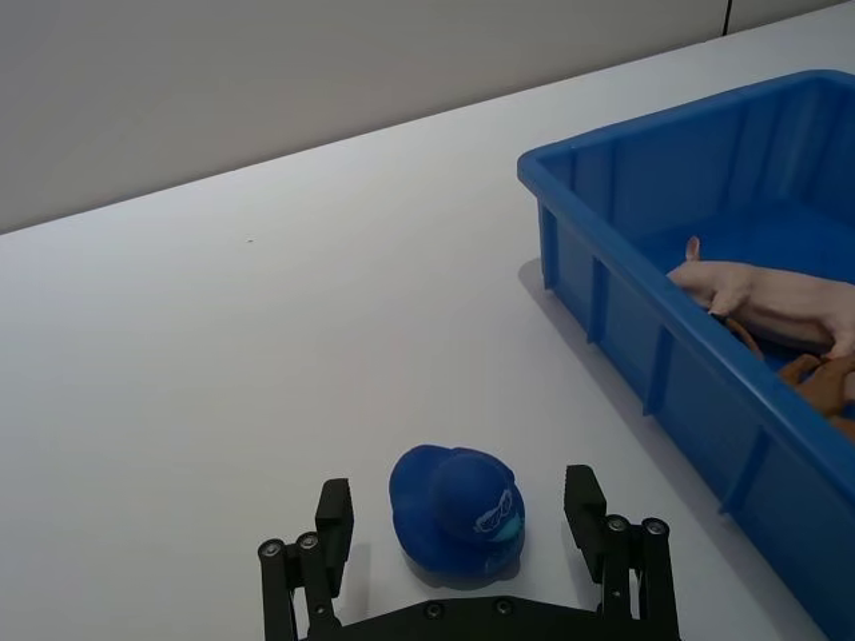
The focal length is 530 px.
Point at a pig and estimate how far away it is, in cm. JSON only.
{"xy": [803, 313], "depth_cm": 20.3}
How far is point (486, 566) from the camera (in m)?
0.164
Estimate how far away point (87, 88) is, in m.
0.400
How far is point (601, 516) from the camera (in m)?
0.157
